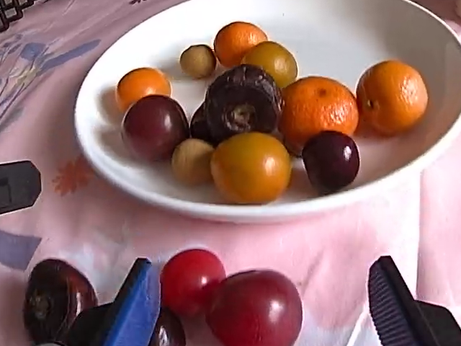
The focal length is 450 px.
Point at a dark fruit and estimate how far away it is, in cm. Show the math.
Pixel: (155, 124)
Edge pixels: (132, 153), (176, 101)
Span in pixels = sqrt((176 - 132)^2 + (153 - 101)^2) = 68 px
Actual span ≈ 3.8 cm
Distance = focal length * actual span / span in pixels = 450 * 3.8 / 68 = 25.1 cm
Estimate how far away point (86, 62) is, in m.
0.37
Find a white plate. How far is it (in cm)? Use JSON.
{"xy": [338, 29], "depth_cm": 34.7}
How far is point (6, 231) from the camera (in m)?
0.24
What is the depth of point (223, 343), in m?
0.16
